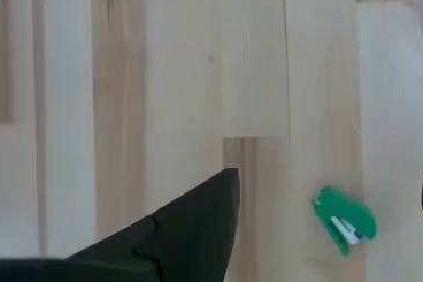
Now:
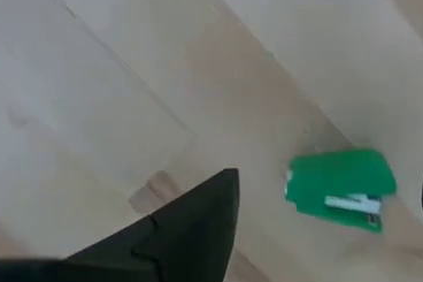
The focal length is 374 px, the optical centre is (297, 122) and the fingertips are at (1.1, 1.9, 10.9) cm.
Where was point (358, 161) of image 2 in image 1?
[361, 209]
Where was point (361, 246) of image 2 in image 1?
[327, 263]
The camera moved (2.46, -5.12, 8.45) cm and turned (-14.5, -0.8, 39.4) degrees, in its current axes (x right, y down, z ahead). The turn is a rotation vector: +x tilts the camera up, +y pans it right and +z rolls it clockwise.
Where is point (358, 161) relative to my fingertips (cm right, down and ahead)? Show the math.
Same point in image 1: (361, 209)
Lens distortion: small
Corrected for the turn = (361, 209) rotated by (14.5, 0.8, -39.4) degrees = (375, 59)
Disparity in y = 59 - 161 = -102 px
Pixels from centre = 59 - 122 = -63 px
Depth = (focal length * move down - pixels from centre * move ahead) / disparity = (374 * (-5.12) - (-63) * 8.45) / (-102) = (-1914.88 - (-532.35)) / (-102) = -1382.53 / (-102) = 13.6 cm
Right of the camera = (x - centre x) * depth / focal length = (358 - 297) * 13.6 / 374 = 2.2 cm
Down from the camera = (y - centre y) * depth / focal length = (161 - 122) * 13.6 / 374 = 1.4 cm
From the fingertips = (right, down, depth) - fingertips = (2.2, 1.4, 13.6) - (1.1, 1.9, 10.9) = (1.1, -0.5, 2.7) cm
Between the fingers? no
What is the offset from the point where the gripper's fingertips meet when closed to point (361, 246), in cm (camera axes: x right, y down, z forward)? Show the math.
Same point in image 1: (327, 263)
Lens distortion: small
Corrected for the turn = (327, 263) rotated by (14.5, 0.8, -39.4) degrees = (379, 120)
Disparity in y = 120 - 246 = -126 px
Pixels from centre = 120 - 122 = -2 px
Depth = (focal length * move down - pixels from centre * move ahead) / disparity = (374 * (-5.12) - (-2) * 8.45) / (-126) = (-1914.88 - (-16.9)) / (-126) = -1897.98 / (-126) = 15.1 cm
Right of the camera = (x - centre x) * depth / focal length = (361 - 297) * 15.1 / 374 = 2.6 cm
Down from the camera = (y - centre y) * depth / focal length = (246 - 122) * 15.1 / 374 = 5.0 cm
From the fingertips = (right, down, depth) - fingertips = (2.6, 5.0, 15.1) - (1.1, 1.9, 10.9) = (1.5, 3.1, 4.2) cm
Between the fingers? no
